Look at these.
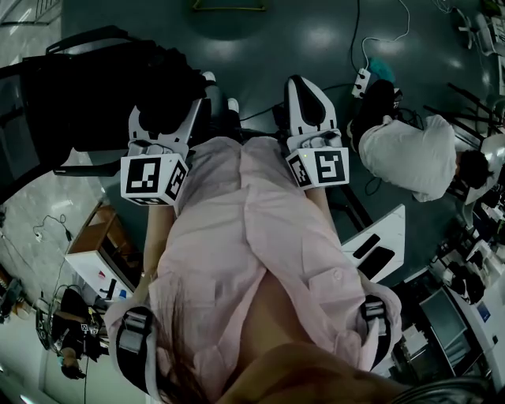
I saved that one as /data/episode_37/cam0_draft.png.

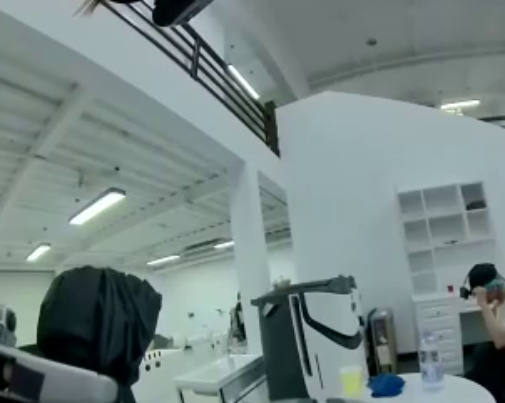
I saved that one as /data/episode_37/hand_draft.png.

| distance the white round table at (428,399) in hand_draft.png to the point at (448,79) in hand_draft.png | 7.52 m |
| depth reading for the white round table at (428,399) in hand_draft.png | 0.43 m |
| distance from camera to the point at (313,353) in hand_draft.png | 1.35 m |
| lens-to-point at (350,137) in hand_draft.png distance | 3.07 m |
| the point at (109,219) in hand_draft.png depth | 4.15 m |
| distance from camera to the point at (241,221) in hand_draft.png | 2.43 m |
